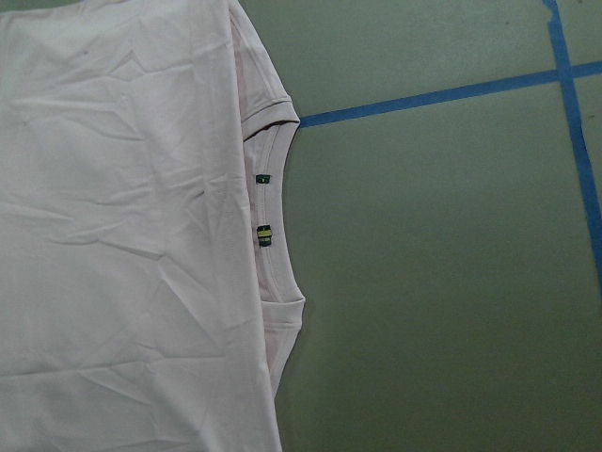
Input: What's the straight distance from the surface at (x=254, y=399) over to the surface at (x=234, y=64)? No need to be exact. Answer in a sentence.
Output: The direct distance between the surface at (x=254, y=399) and the surface at (x=234, y=64) works out to 30 cm.
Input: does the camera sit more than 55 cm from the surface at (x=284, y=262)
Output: nope
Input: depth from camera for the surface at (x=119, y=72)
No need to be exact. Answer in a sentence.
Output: From the look of it, the surface at (x=119, y=72) is 44 cm from the camera.
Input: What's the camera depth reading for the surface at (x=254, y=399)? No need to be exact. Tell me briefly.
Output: The camera depth at the surface at (x=254, y=399) is 35 cm.
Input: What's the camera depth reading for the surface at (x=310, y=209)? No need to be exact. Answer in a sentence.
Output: The distance between the camera and the surface at (x=310, y=209) comes out to 37 cm.
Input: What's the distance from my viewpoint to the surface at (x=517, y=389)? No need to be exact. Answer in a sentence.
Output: From the viewpoint of this photo, the surface at (x=517, y=389) is 31 cm away.
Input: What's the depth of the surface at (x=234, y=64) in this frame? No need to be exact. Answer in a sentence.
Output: The surface at (x=234, y=64) has a depth from the camera of 40 cm.
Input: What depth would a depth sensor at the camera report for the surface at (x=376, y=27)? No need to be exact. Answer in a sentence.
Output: The camera is separated from the surface at (x=376, y=27) by 38 cm.
